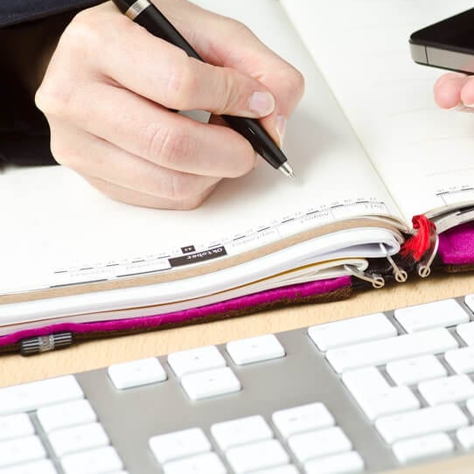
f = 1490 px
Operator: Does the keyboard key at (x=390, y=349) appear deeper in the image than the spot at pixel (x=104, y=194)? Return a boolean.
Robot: False
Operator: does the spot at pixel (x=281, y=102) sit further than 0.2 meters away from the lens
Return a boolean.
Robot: True
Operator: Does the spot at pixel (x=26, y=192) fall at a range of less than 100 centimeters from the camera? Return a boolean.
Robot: True
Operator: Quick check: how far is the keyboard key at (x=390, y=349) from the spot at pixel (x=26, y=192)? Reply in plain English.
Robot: The estimated distance from the spot at pixel (x=26, y=192) to the keyboard key at (x=390, y=349) is 17.2 centimeters.
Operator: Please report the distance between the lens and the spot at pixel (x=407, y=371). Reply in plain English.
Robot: From where the picture was taken, the spot at pixel (x=407, y=371) is about 44.6 centimeters away.
